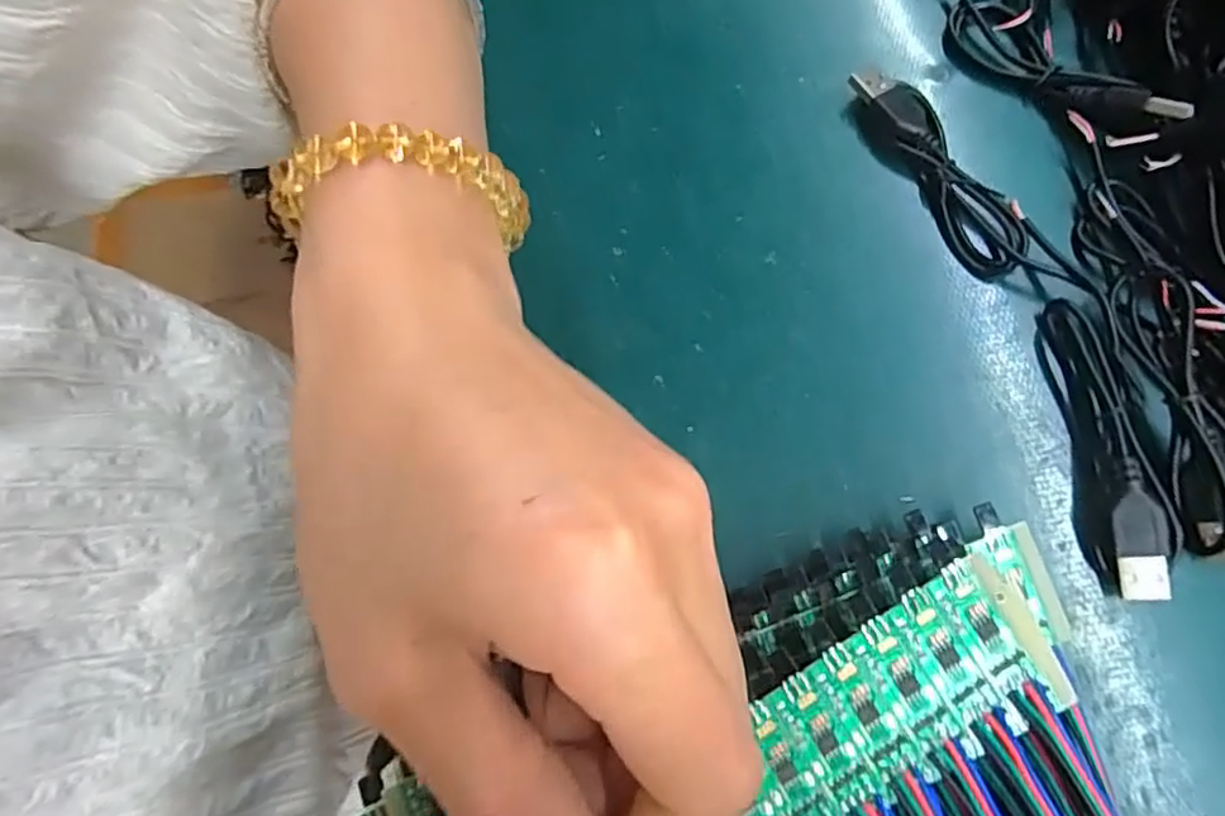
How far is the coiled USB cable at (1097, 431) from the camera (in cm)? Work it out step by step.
Endpoints: (1067, 299), (1133, 601)
Physical size ≈ 9.0 cm
Size in pixels = √((1133 - 1067)² + (601 - 299)²) = 309 px
Focal length ≈ 750 px
Distance = focal length × physical size / size in pixels = 750 × 9.0 / 309 = 21.8 cm
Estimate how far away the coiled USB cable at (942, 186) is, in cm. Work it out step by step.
Endpoints: (866, 72), (1013, 273)
Physical size ≈ 8.4 cm
Size in pixels = √((1013 - 866)² + (273 - 72)²) = 249 px
Distance = focal length × physical size / size in pixels = 750 × 8.4 / 249 = 25.3 cm
